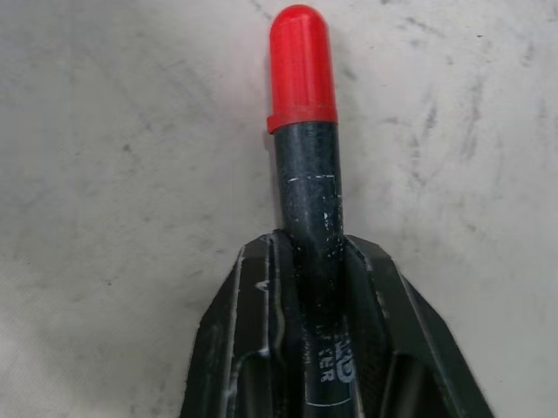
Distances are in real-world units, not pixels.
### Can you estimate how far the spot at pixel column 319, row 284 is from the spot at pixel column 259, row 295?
Roughly 0.025 m

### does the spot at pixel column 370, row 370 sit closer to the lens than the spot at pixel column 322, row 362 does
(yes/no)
Yes

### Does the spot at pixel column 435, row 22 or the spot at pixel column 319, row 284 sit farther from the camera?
The spot at pixel column 435, row 22

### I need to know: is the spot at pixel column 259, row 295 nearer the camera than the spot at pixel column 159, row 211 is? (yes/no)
Yes

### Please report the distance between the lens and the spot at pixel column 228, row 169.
Roughly 0.097 m

